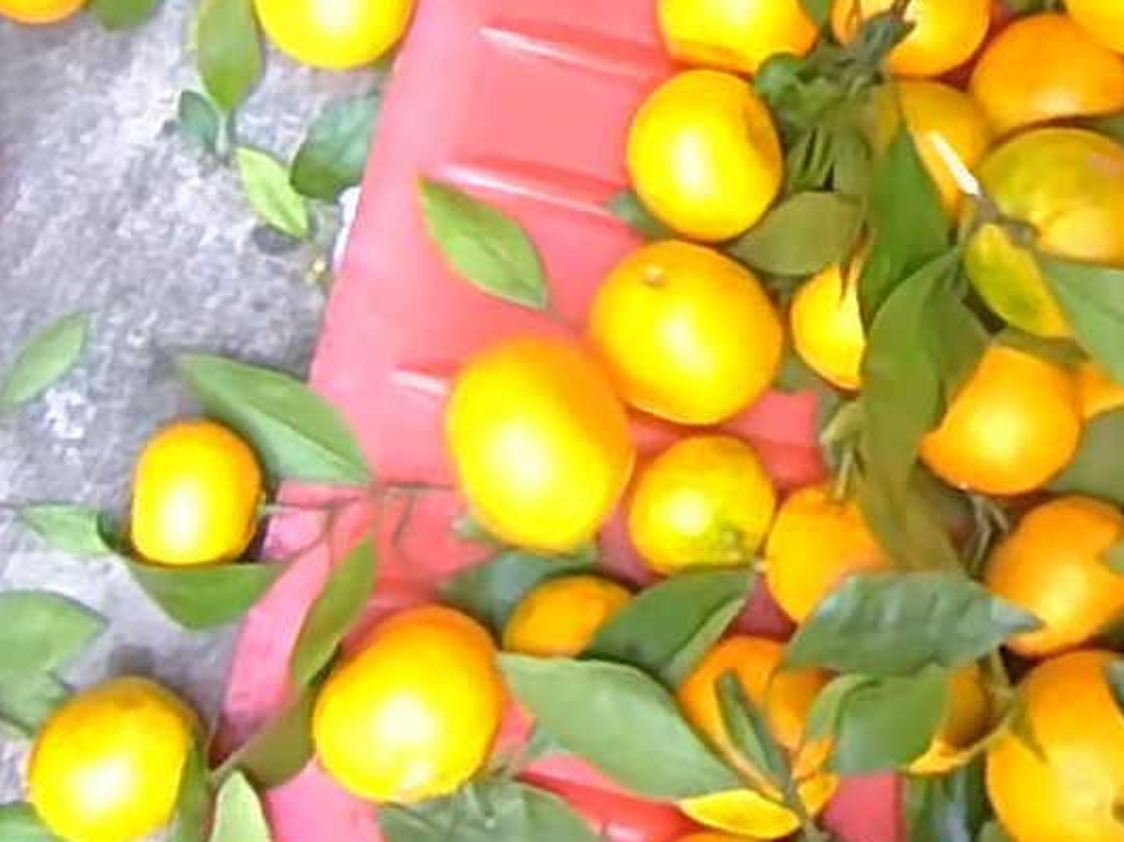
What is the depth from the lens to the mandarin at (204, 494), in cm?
52.9
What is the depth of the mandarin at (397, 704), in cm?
50.0
